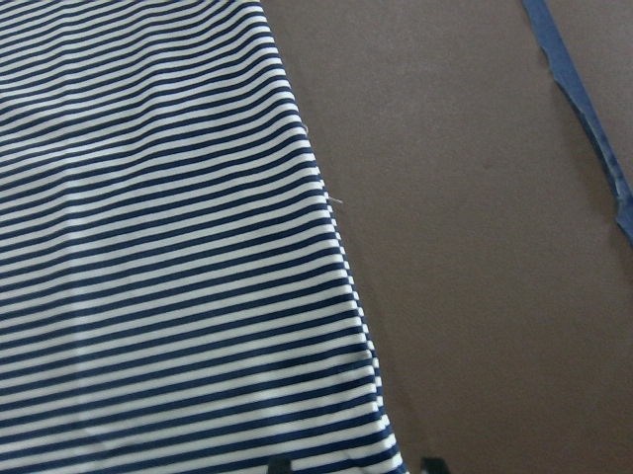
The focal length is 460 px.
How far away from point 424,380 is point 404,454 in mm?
26

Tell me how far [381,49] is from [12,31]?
0.653 feet

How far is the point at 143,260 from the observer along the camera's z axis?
19.5 centimetres

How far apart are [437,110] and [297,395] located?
131mm

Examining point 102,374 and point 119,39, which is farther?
point 119,39

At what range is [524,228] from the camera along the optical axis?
0.18m

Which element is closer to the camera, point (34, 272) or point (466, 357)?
point (466, 357)

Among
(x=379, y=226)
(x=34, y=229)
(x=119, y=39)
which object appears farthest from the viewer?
(x=119, y=39)

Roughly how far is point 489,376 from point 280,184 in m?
0.11

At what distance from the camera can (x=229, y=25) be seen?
0.733ft

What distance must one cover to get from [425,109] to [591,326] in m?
0.11

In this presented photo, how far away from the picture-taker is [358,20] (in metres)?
0.22

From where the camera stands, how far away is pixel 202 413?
0.17m

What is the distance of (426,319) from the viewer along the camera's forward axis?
0.566ft

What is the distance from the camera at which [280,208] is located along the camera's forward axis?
0.19 m

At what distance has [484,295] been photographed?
172 mm

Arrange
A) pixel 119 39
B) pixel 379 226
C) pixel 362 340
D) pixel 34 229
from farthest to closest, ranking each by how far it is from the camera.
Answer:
1. pixel 119 39
2. pixel 34 229
3. pixel 379 226
4. pixel 362 340

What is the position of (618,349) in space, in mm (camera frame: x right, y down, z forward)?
(105, 40, 160)

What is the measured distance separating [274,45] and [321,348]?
0.456 feet

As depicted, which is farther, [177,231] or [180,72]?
[180,72]

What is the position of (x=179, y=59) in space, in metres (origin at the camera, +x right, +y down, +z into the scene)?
(-0.068, -0.087, 0.226)

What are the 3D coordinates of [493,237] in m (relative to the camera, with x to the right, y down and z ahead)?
(0.068, 0.001, 0.178)

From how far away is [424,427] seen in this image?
16.2 cm
